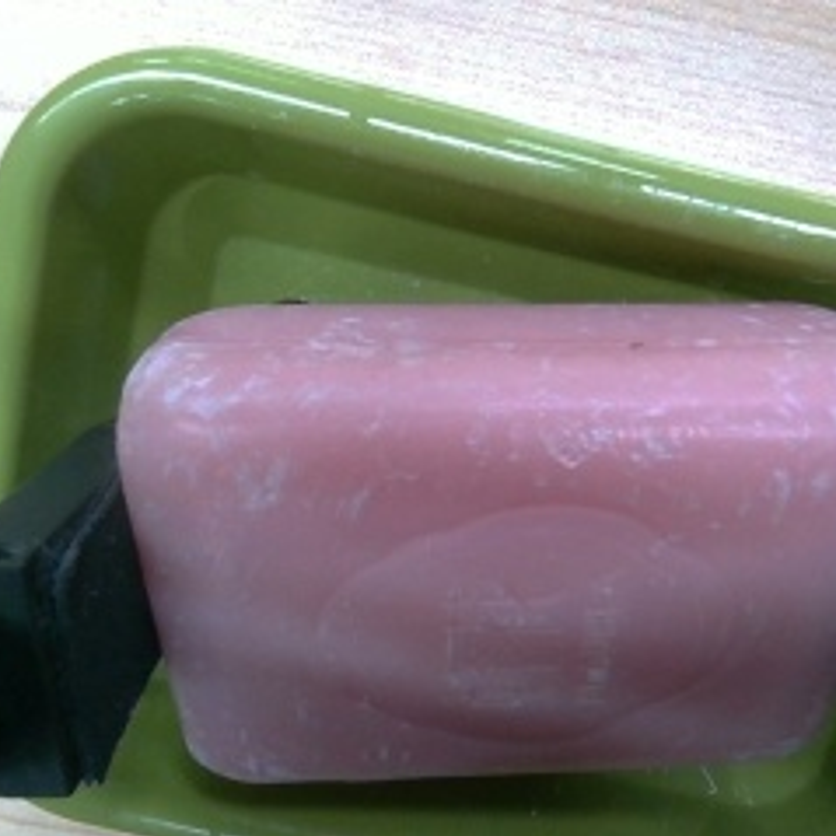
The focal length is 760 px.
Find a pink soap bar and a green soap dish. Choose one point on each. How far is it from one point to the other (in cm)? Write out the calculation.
Pink soap bar: at (519, 522), depth ≈ 6.8 cm
Green soap dish: at (222, 183), depth ≈ 9.8 cm
Difference across the image ≈ 5.4 cm
Depth difference = 9.8 - 6.8 = 3.0 cm
Straight-line distance = √(difference across the image² + depth difference²) = √(5.4² + 3.0²) = 6.2 cm
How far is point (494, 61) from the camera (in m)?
0.111
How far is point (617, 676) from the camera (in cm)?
7.6
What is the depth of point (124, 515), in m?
0.071
